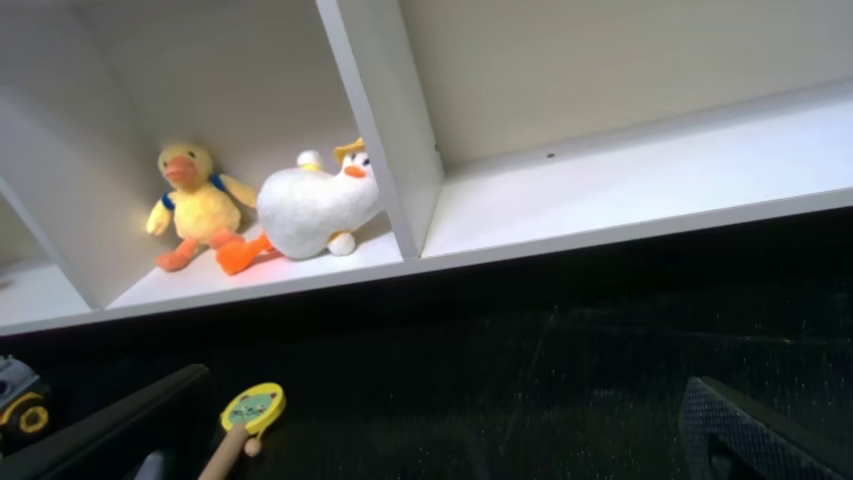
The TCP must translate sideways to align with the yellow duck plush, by 238 millimetres left.
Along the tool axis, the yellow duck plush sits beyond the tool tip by 340 millimetres.
